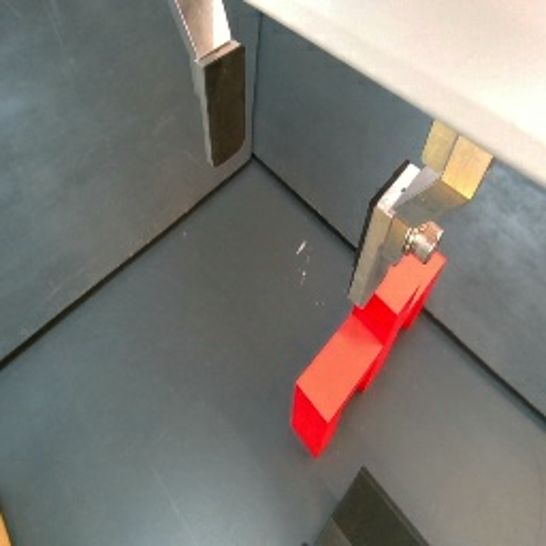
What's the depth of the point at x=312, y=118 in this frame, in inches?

15.7

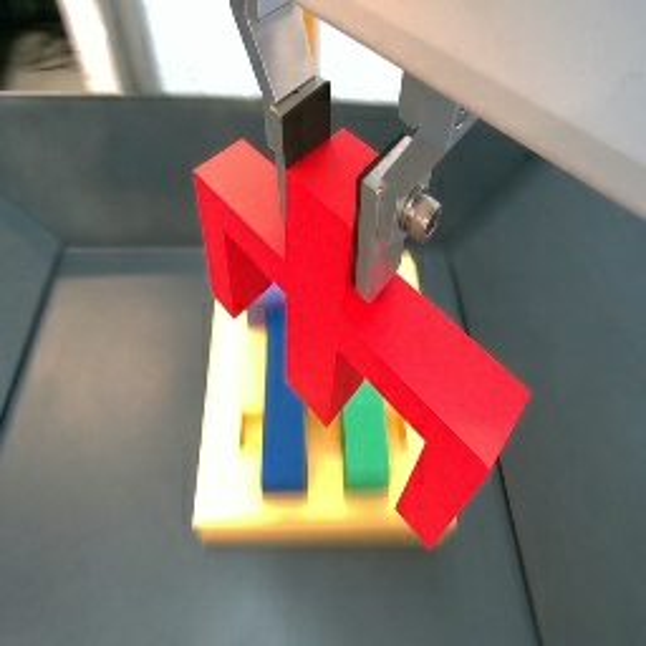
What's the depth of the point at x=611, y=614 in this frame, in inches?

12.5

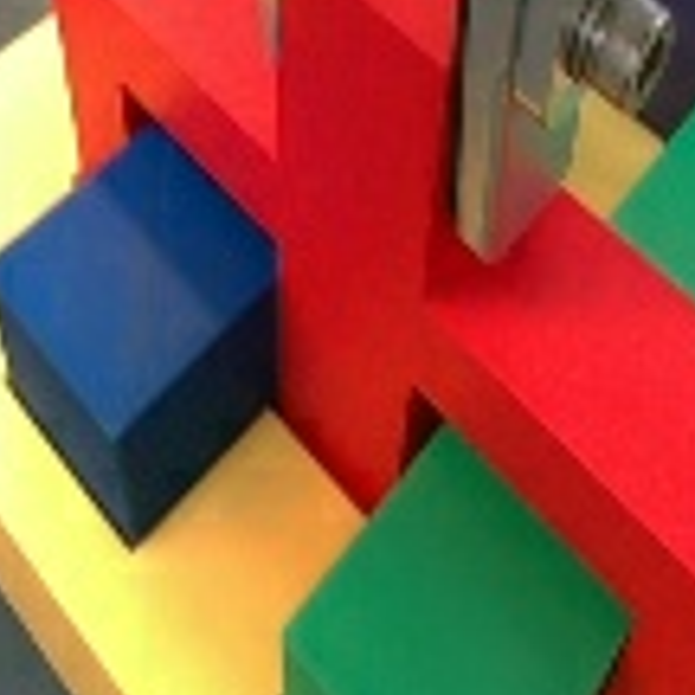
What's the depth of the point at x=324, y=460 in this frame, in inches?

7.6

